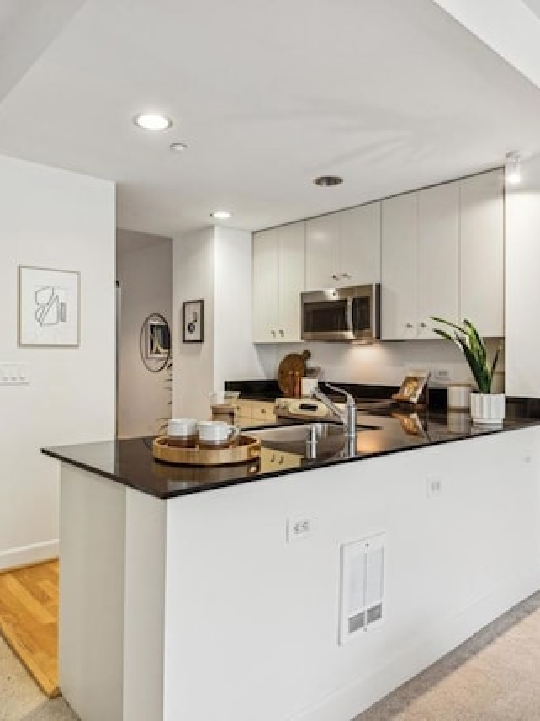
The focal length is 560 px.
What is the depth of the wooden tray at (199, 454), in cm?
166.9
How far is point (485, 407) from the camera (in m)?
2.69
